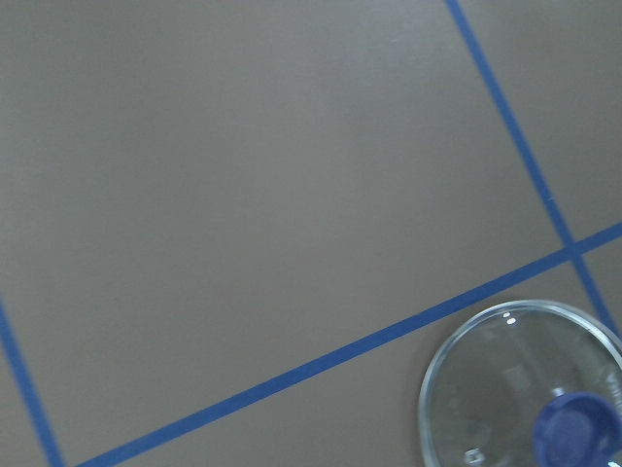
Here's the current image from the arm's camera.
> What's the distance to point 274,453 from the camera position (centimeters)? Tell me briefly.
Along the camera's viewing axis, point 274,453 is 31.5 centimeters out.
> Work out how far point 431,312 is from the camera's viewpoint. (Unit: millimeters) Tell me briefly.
From the viewpoint of this photo, point 431,312 is 334 millimeters away.
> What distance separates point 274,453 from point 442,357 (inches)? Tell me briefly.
The 3D distance between point 274,453 and point 442,357 comes to 5.4 inches.
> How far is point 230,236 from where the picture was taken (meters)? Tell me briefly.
The z-distance from the camera to point 230,236 is 0.328 meters.
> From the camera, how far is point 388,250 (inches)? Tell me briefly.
Point 388,250 appears at a camera distance of 13.3 inches.
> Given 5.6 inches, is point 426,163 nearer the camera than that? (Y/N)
N
